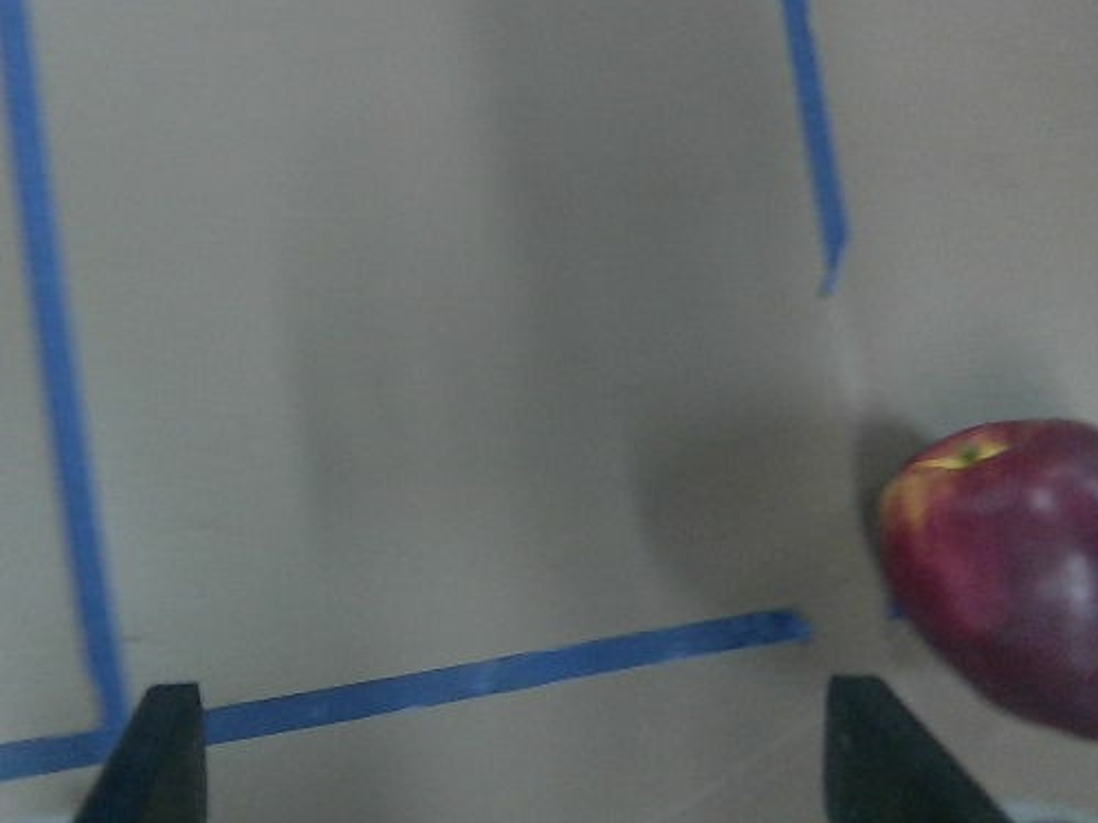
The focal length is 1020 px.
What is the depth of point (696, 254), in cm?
32.2
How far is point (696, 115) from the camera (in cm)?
32.6
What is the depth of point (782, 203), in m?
0.328
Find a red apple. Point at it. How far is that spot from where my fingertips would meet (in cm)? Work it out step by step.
Where the fingertips would meet: pixel (507, 702), depth ≈ 16.0 cm
Red apple: pixel (1002, 524), depth ≈ 26.3 cm
Ahead = object depth − fingertip depth = 26.3 − 16.0 = 10.3 cm
Right of the fingertips ≈ 13.6 cm
Down from the fingertips ≈ -0.9 cm
Distance = √(ahead² + right² + down²) = √(10.3² + 13.6² + (-0.9)²) = 17.1 cm
